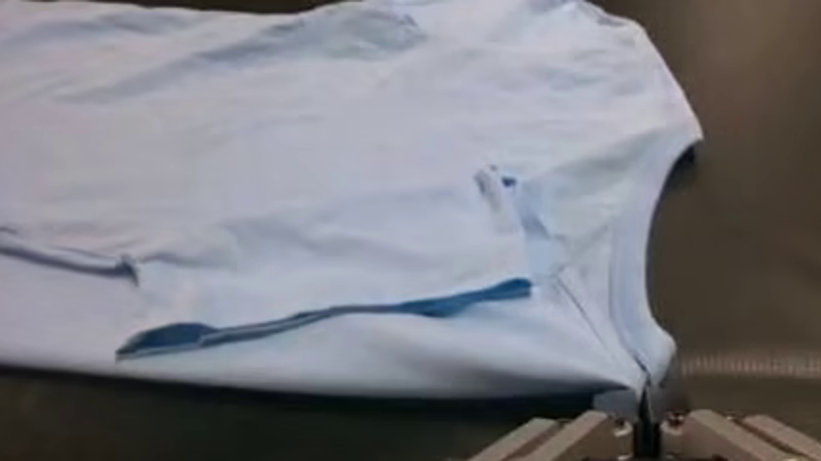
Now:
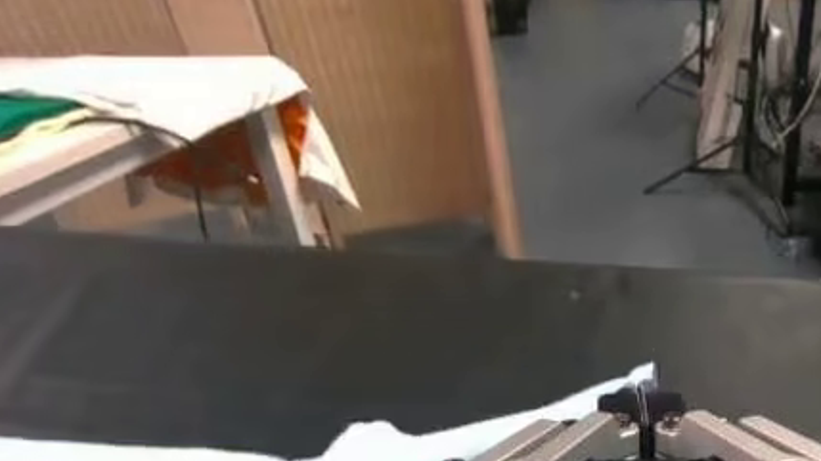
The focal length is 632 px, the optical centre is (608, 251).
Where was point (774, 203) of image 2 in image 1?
out of view
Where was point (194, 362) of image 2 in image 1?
out of view
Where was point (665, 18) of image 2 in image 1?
out of view
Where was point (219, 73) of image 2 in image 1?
out of view
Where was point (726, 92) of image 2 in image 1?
out of view
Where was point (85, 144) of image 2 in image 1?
out of view
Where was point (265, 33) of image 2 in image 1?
out of view
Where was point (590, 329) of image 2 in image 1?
out of view
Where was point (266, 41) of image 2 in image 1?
out of view
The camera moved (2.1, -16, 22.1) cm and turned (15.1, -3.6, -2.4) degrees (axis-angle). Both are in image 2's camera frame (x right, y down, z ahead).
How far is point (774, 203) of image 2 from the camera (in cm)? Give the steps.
Match in image 1: out of view, so can't triangulate
Depth ≈ 219.6 cm
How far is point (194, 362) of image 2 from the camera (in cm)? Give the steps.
Match in image 1: out of view, so can't triangulate
Depth ≈ 37.0 cm
